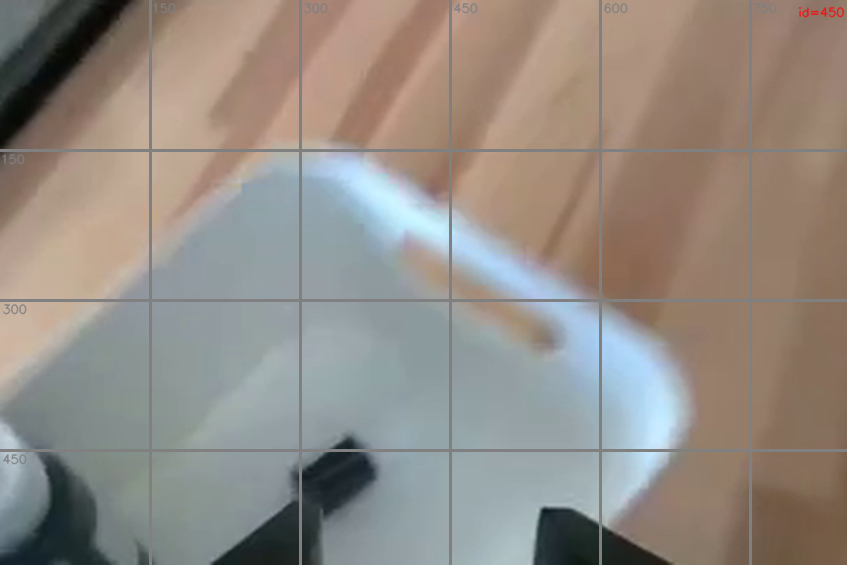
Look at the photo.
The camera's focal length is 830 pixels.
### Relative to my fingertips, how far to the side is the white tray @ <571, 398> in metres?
0.05 m right

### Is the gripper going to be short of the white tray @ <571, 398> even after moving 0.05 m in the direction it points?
yes

